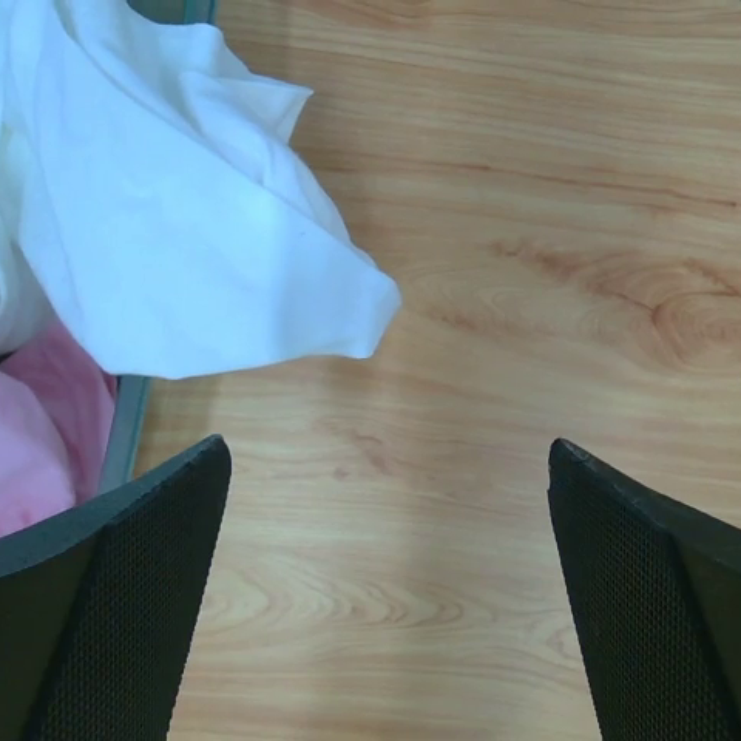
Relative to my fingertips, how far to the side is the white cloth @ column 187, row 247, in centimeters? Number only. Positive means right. -6.6
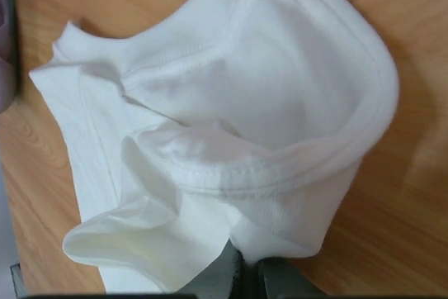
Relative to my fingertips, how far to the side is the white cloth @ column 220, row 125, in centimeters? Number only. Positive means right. -1.4
